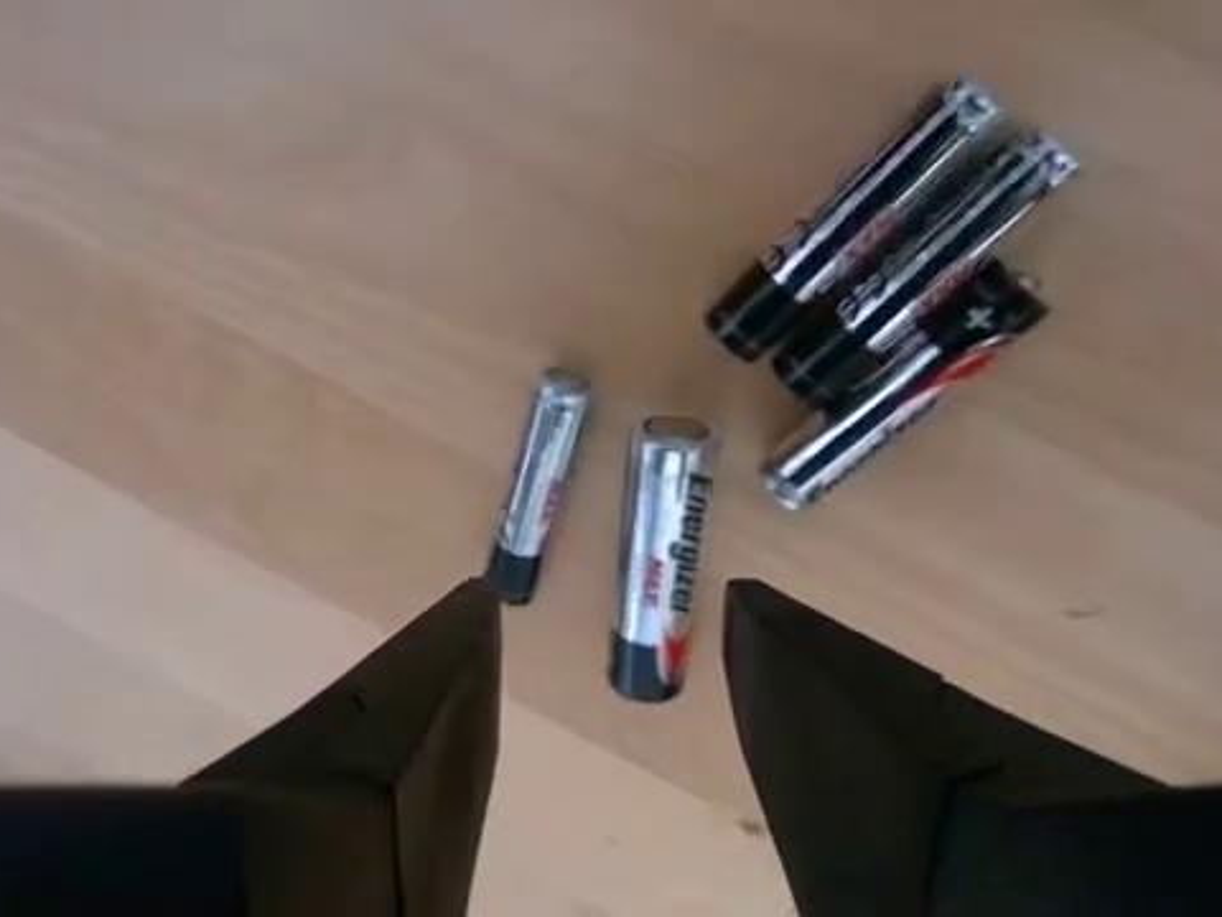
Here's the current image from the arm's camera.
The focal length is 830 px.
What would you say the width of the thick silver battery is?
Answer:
12 millimeters.
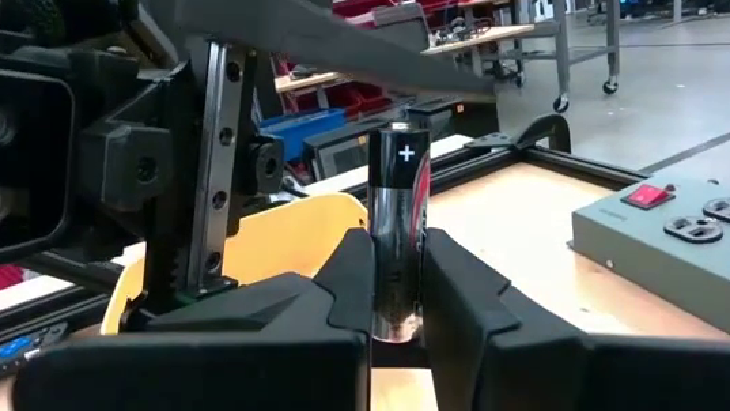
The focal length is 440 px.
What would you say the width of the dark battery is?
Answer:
12 millimeters.
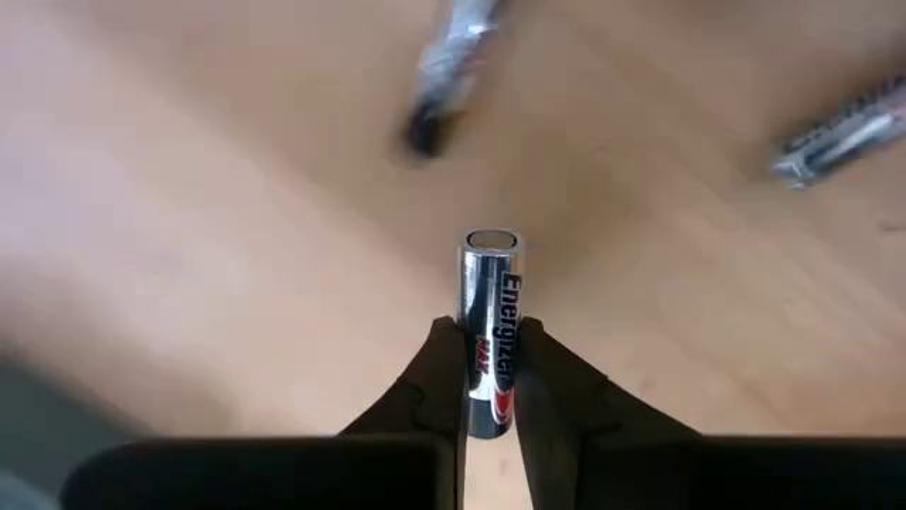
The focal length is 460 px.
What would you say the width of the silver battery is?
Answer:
10 millimeters.
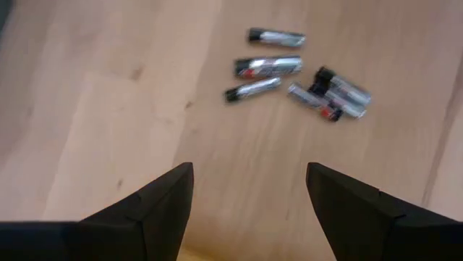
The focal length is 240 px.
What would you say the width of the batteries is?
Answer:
14 millimeters.
